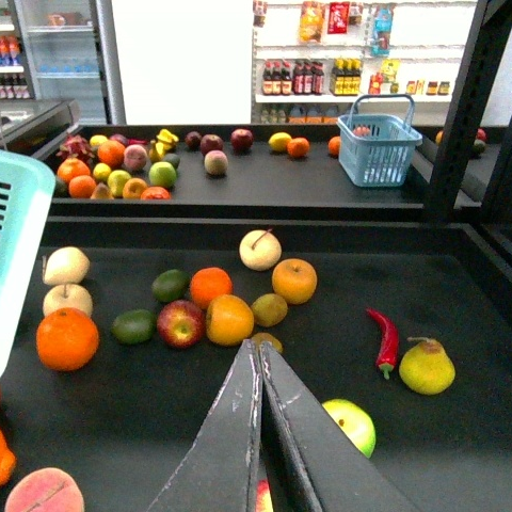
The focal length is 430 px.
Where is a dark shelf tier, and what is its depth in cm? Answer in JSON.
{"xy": [475, 447], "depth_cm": 55.9}
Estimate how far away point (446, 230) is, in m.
0.962
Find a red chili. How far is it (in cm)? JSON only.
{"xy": [386, 338], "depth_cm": 70.1}
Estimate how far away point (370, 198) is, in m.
1.309
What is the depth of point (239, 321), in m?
0.701
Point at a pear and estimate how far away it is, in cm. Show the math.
Location: (427, 366)
Endpoints: (427, 337), (427, 395)
Span in pixels = 395 − 337 = 58 px
Physical span ≈ 8.4 cm
Distance from the camera = focal length × physical span ÷ span in pixels = 430 × 8.4 ÷ 58 = 62.3 cm
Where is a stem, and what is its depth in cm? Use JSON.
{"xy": [266, 233], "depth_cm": 93.2}
